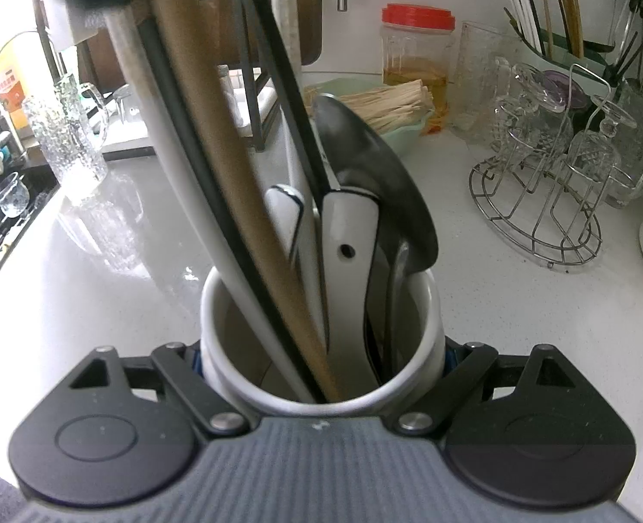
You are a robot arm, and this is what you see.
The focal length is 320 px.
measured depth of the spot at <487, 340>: 20.5 cm
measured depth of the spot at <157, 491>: 3.6 cm
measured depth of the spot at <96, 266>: 26.1 cm
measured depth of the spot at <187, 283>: 24.7 cm
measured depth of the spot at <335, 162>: 8.8 cm
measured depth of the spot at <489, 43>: 28.2 cm
